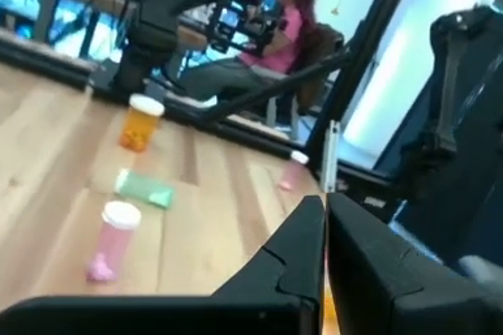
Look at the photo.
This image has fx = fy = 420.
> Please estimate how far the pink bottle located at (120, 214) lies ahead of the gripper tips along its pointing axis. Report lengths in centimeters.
roughly 18.8 centimetres
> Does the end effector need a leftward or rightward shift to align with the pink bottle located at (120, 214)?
left
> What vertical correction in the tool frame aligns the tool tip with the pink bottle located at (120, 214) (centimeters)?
10.9 centimetres down
